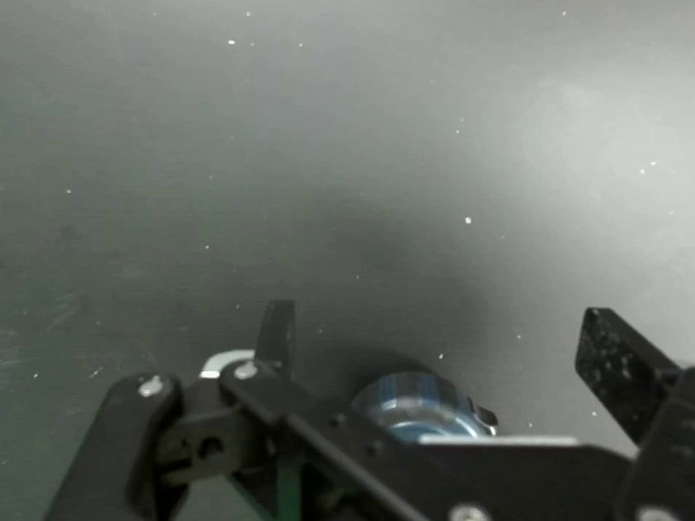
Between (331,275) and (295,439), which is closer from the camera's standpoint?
(295,439)

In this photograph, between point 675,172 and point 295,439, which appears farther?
point 675,172

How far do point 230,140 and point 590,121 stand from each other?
0.477 ft

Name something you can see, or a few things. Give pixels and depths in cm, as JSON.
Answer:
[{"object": "tape", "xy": [417, 398], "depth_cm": 20.3}]

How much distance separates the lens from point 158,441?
96 millimetres

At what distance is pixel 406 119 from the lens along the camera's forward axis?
216mm

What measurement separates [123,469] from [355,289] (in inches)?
5.95

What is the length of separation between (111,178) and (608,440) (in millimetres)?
243

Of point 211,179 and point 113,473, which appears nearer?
point 113,473

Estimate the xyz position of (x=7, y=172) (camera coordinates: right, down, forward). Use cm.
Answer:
(-14.9, -3.9, 23.1)

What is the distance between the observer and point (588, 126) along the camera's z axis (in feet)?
0.696

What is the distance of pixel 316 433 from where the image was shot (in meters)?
0.088

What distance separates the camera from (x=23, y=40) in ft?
0.725

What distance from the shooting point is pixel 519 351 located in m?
0.228

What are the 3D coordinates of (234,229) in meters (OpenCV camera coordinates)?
(-0.049, -0.014, 0.228)

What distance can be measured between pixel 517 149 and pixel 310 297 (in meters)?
0.105

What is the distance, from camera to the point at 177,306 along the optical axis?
0.773 ft

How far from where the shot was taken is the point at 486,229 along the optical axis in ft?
0.725
